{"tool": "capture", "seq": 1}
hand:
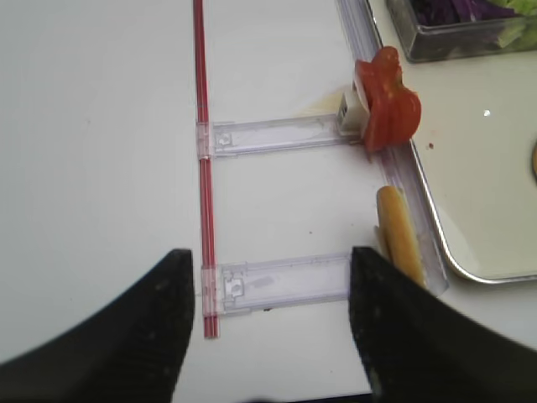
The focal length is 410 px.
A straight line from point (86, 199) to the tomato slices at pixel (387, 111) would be 27 centimeters long.
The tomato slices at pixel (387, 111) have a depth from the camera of 33 centimeters.
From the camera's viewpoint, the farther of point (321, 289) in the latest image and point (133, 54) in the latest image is point (133, 54) in the latest image.
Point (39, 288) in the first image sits 33 centimeters from the camera.
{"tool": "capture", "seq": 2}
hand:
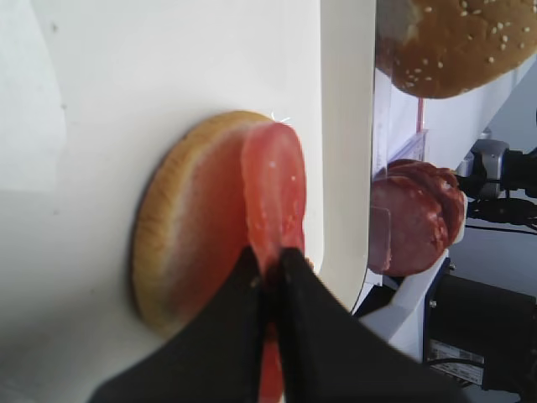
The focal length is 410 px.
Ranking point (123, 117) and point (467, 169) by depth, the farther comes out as point (467, 169).
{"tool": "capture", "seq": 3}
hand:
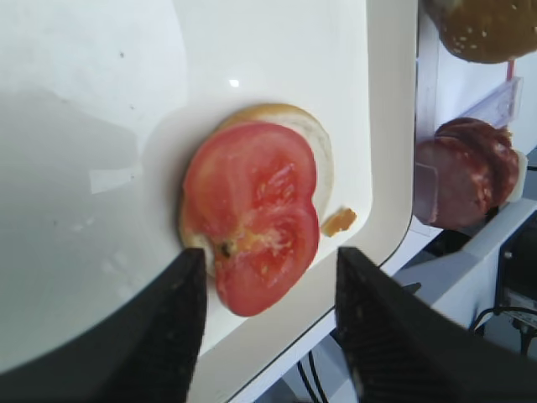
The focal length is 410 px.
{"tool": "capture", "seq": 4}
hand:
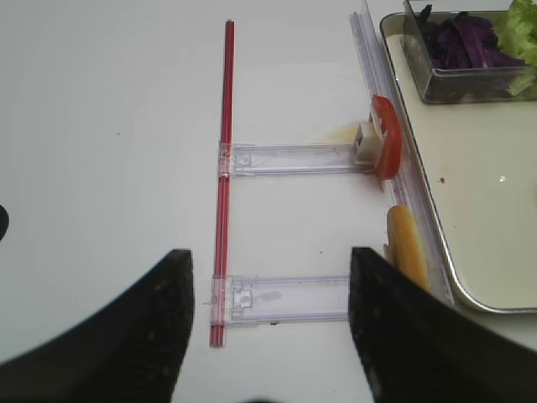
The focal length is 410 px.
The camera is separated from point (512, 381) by 6 centimeters.
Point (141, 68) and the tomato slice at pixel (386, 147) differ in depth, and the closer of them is the tomato slice at pixel (386, 147).
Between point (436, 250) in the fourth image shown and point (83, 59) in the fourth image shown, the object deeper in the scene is point (83, 59) in the fourth image shown.
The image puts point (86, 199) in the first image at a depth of 36 centimeters.
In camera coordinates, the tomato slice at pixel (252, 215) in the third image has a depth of 16 centimeters.
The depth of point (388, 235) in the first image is 26 centimeters.
